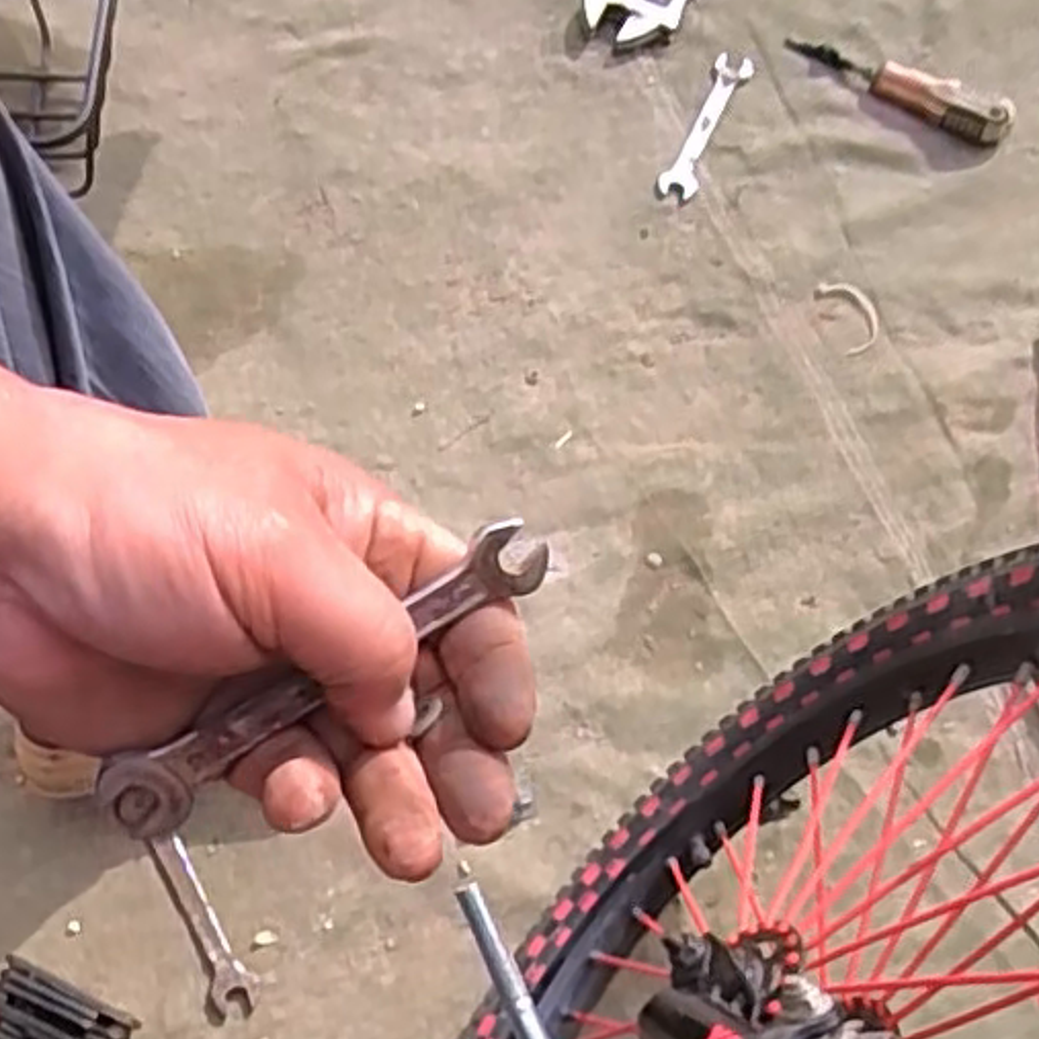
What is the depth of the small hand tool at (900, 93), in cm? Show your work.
Edge pixels: (784, 42), (1012, 129)
Real size across the line of sight ≈ 18.9 cm
Apparent size = √((1012 - 784)² + (129 - 42)²) = 244 px
Focal length ≈ 1160 px
Depth = focal length · real size / apparent size = 1160 · 18.9 / 244 = 89.9 cm
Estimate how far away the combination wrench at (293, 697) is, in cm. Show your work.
Edge pixels: (111, 816), (546, 548)
Real size across the line of sight ≈ 12.1 cm
Apparent size = √((546 - 111)² + (816 - 548)²) = 511 px
Depth = focal length · real size / apparent size = 1160 · 12.1 / 511 = 27.5 cm
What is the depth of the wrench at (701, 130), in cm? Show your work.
Edge pixels: (741, 59), (669, 201)
Real size across the line of sight ≈ 12.4 cm
Apparent size = √((741 - 669)² + (201 - 59)²) = 159 px
Depth = focal length · real size / apparent size = 1160 · 12.4 / 159 = 90.5 cm
